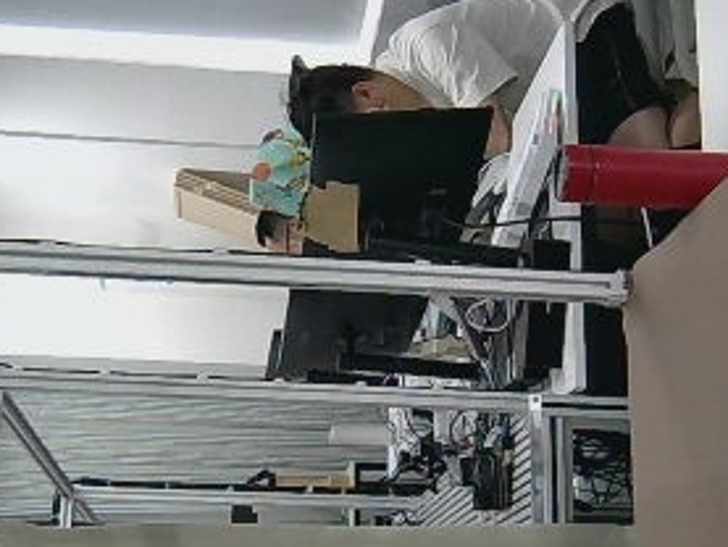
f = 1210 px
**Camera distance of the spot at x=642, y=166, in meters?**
1.356 meters

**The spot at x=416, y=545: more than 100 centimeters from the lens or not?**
Yes

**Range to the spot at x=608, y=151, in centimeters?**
136.7 centimeters

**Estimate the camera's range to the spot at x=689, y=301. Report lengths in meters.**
1.287 meters

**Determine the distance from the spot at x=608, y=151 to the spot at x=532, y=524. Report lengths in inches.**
32.6 inches

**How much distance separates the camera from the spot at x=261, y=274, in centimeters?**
144.9 centimeters

